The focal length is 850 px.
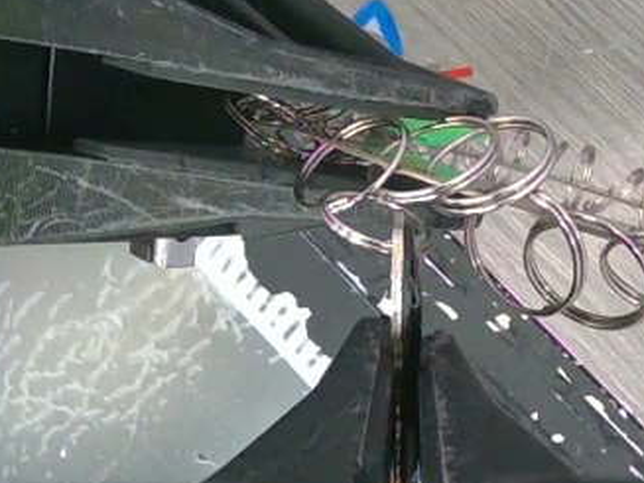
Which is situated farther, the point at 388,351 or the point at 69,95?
the point at 69,95

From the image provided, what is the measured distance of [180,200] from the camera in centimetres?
16.0

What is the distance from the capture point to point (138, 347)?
557 mm

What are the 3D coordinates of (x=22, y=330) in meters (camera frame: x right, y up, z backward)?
(-0.199, -0.060, -0.602)

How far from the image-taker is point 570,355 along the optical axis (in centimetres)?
42.8

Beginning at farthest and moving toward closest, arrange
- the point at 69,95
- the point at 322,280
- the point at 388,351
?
the point at 322,280 > the point at 69,95 > the point at 388,351

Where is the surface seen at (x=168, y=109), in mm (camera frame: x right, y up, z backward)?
(-33, 29, -191)

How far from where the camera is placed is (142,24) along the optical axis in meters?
0.15

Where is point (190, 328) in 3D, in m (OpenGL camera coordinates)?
(-0.078, -0.053, -0.535)

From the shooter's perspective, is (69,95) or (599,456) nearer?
(69,95)

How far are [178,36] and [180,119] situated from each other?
0.131 ft

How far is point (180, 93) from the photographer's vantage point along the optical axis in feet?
0.63

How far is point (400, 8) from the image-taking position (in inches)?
17.34

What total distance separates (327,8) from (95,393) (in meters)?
0.45

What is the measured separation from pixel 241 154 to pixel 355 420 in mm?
82

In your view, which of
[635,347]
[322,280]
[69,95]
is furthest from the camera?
[322,280]

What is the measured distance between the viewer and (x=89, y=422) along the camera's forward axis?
23.18 inches

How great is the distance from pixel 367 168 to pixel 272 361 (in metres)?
0.36

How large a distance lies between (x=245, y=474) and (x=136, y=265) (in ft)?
1.55

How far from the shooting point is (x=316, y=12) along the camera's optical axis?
19.0 cm

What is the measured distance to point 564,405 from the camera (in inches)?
17.07

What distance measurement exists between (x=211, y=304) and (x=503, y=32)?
0.774ft
